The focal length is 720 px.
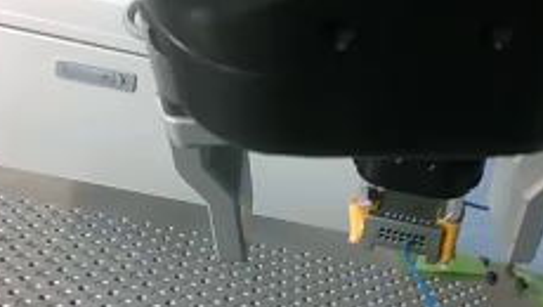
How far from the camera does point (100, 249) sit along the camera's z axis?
1.852 feet

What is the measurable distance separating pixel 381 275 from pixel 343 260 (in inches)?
1.43

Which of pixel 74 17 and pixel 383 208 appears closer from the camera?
pixel 383 208

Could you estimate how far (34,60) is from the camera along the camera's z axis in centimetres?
111.2

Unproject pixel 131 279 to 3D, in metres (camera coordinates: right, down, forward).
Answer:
(-0.103, 0.093, 0.529)

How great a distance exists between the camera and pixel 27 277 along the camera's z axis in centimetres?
50.8

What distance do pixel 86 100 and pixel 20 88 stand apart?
3.83 inches

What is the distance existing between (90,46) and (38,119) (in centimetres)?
14.5

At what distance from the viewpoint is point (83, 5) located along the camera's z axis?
4.010 feet

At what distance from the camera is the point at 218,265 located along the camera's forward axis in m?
0.58

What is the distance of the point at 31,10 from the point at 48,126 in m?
0.17

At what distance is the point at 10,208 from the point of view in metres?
0.60

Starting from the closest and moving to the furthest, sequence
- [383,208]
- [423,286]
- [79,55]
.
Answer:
[383,208], [423,286], [79,55]

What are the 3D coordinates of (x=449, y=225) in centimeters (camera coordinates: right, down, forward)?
(10.2, 4.1, 40.2)

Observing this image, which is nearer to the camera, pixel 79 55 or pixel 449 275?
pixel 449 275

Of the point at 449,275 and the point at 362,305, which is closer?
the point at 362,305

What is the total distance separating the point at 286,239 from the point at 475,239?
210 mm

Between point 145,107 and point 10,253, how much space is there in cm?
61.3

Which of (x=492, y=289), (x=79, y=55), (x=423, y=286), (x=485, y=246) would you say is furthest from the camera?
(x=79, y=55)

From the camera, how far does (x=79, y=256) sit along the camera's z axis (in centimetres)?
54.8

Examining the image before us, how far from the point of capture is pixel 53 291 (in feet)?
1.63

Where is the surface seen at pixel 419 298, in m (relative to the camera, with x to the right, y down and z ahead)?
(0.124, 0.122, 0.591)

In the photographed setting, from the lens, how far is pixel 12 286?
1.617ft
